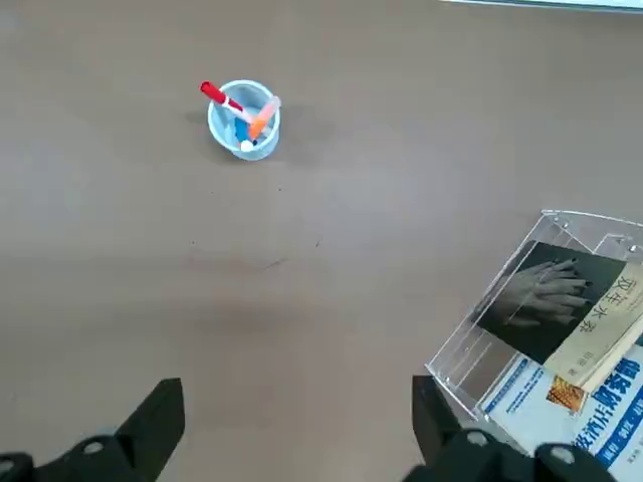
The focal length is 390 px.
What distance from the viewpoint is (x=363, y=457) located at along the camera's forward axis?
625mm

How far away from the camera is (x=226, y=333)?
23.69 inches

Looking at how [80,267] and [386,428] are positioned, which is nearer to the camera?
[80,267]

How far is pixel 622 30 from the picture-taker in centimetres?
60.7

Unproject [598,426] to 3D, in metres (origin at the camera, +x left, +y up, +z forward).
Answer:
(-0.296, -0.197, 0.415)

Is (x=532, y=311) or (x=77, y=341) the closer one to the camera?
(x=532, y=311)

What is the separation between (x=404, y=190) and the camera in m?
0.60

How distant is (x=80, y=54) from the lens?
1.865 feet

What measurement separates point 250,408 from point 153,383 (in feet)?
0.51

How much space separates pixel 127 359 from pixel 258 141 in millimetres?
390

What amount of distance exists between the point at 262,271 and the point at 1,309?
0.40 m

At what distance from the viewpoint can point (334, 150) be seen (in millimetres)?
596

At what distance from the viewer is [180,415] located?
0.14 metres

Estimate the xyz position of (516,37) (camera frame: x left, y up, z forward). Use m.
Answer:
(-0.302, 0.320, 0.600)

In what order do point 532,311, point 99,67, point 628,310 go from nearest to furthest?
1. point 628,310
2. point 532,311
3. point 99,67

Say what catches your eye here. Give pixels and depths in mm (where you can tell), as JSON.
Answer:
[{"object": "book", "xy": [548, 300], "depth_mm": 523}, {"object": "clear long three-layer storage rack", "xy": [463, 370]}]

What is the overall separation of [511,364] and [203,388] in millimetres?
460

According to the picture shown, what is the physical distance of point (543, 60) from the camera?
1.983 ft
